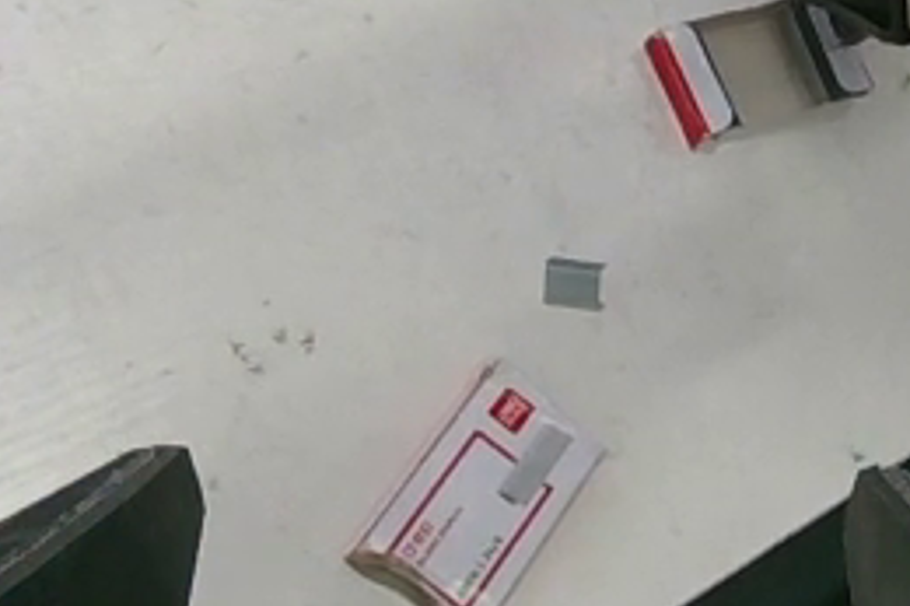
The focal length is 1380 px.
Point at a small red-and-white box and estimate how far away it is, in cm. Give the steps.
Position in the image: (488, 492)
Edge pixels: (414, 597), (553, 404)
Apparent size = sqrt((553 - 414)**2 + (597 - 404)**2) = 238 px
Actual size ~ 6.5 cm
Depth = focal length * actual size / apparent size = 1380 * 6.5 / 238 = 37.7 cm
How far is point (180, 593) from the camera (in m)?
0.145
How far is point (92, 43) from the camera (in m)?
0.374
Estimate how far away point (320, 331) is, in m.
0.374
